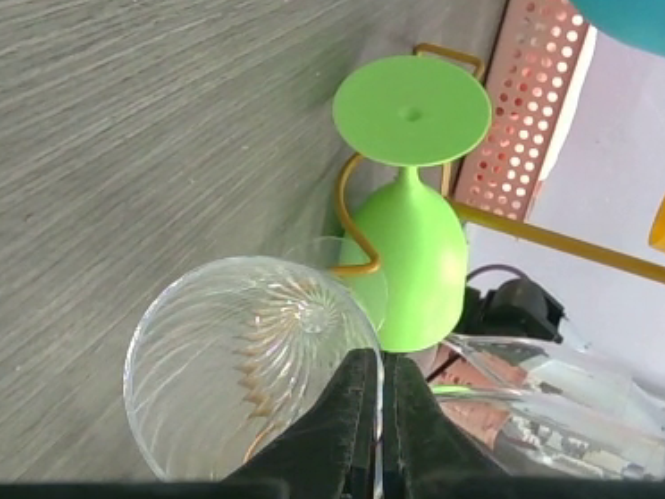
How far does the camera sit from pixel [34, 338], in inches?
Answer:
Pixel [34, 338] appears at a camera distance of 7.8 in.
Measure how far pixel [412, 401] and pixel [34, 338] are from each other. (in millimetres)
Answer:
A straight line from pixel [412, 401] to pixel [34, 338] would be 129 mm long.
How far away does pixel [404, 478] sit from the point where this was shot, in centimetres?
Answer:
The distance between the lens and pixel [404, 478] is 7.8 cm.
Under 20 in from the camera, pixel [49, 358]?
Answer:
yes
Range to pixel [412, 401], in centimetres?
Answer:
The estimated depth of pixel [412, 401] from the camera is 10.9 cm.
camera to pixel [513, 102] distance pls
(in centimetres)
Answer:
The distance between the lens and pixel [513, 102] is 71.2 cm.
